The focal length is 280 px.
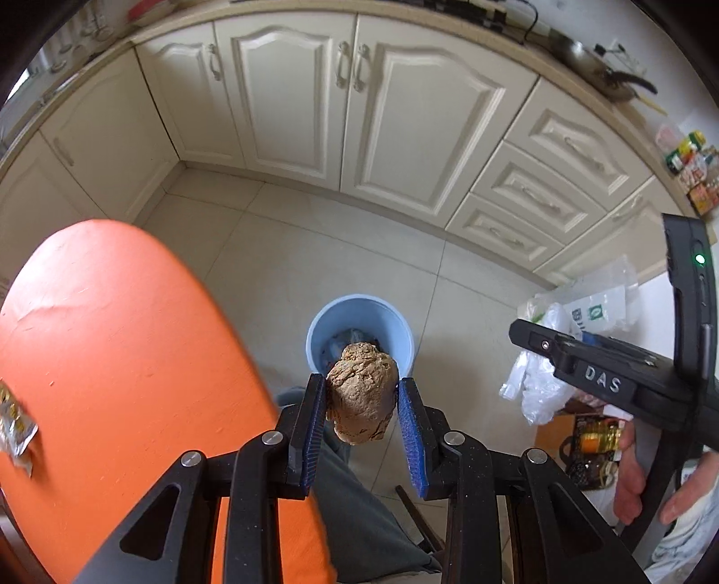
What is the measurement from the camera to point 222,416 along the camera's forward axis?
14.3 centimetres

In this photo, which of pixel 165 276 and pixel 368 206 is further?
pixel 368 206

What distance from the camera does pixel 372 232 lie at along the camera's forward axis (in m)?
0.974

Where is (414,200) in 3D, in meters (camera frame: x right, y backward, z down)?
(0.180, -0.843, -0.371)

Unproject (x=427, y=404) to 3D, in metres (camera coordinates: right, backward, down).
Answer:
(0.214, -0.827, 0.284)

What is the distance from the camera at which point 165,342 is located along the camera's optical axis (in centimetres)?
15.1

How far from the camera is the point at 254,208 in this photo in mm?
955

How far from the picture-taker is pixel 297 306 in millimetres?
868

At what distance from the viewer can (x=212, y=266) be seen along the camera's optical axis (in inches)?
34.33

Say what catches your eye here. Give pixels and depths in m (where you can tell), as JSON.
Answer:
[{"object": "plastic bag", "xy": [534, 387]}, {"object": "light blue trash bin", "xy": [394, 321], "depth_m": 0.670}, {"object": "snack wrapper", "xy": [12, 427]}, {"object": "orange round table", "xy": [112, 359]}]

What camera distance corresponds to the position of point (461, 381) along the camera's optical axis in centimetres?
85.8

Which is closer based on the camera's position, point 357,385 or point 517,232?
point 357,385

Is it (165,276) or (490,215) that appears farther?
(490,215)

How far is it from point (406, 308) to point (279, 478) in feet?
2.837

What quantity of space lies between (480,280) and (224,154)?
1.101 metres

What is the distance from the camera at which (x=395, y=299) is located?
0.912 metres

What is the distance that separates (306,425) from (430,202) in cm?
88.0

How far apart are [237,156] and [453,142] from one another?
764 mm
